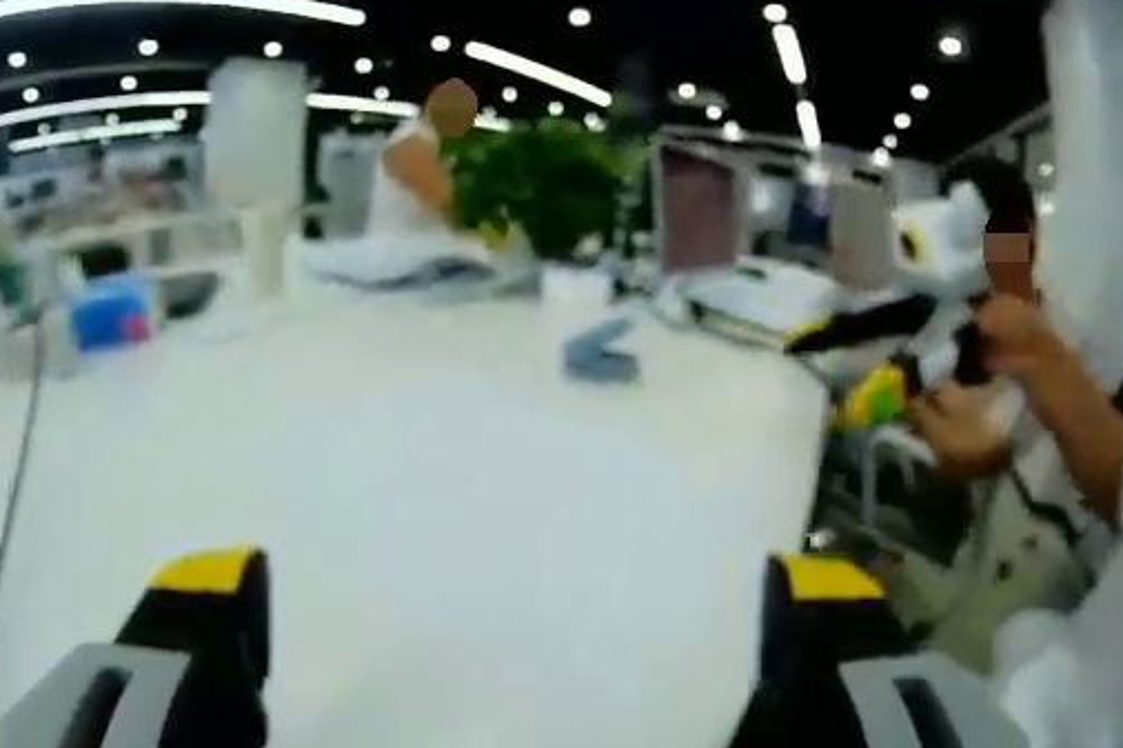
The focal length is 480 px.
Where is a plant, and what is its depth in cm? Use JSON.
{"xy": [547, 178], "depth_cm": 64.9}
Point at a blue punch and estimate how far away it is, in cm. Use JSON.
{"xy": [591, 362], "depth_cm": 43.0}
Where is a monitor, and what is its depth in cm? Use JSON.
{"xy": [700, 203], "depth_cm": 81.3}
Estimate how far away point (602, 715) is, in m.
0.129
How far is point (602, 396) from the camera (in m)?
0.392
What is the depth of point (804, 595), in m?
0.079
